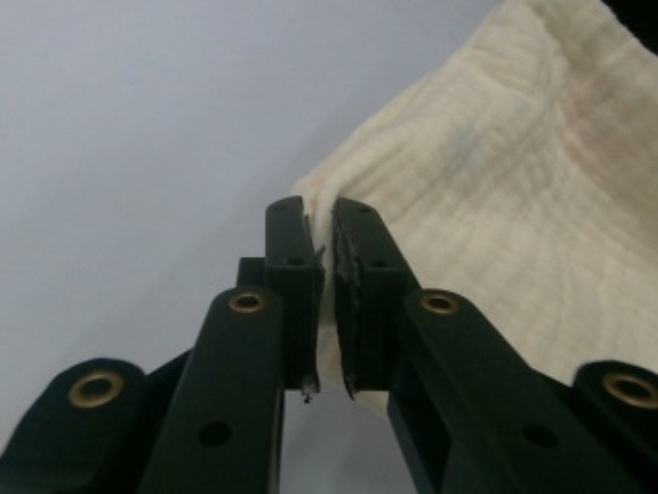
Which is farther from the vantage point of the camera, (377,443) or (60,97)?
(60,97)

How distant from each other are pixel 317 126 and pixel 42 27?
0.496 ft

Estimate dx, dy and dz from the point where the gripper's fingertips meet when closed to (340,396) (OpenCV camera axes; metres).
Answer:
(0.004, 0.047, 0.035)

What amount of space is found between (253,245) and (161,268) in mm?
35

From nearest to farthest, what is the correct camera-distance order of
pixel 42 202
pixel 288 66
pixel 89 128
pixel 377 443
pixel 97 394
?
pixel 97 394 < pixel 377 443 < pixel 42 202 < pixel 89 128 < pixel 288 66

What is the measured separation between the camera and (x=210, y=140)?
19.3 centimetres

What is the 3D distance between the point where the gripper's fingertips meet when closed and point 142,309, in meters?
0.08

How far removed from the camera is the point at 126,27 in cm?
22.4

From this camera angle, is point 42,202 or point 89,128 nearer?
point 42,202

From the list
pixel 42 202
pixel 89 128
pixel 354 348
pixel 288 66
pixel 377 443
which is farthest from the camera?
pixel 288 66

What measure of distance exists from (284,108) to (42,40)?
0.417ft

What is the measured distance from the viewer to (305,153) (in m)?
0.20

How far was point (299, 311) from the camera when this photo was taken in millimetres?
87

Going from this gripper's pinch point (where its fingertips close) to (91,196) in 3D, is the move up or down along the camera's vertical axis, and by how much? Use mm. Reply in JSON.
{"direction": "up", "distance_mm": 22}

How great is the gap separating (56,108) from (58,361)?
118mm

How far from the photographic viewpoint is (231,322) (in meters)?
0.07

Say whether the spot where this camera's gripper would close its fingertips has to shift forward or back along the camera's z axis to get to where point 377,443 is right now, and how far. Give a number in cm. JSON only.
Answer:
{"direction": "forward", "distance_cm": 3.0}

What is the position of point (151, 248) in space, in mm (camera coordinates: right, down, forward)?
(-67, 0, 162)

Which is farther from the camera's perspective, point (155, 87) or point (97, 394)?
point (155, 87)

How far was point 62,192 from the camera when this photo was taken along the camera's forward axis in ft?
0.55

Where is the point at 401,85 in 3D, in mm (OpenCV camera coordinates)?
(37, -83, 233)

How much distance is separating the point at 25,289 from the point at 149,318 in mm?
45

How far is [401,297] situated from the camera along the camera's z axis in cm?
8.5

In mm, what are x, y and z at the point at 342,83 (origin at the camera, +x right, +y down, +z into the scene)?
(6, -83, 227)

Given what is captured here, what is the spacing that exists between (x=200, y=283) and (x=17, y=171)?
0.09 m

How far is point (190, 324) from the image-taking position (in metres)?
0.15

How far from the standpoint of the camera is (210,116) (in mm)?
201
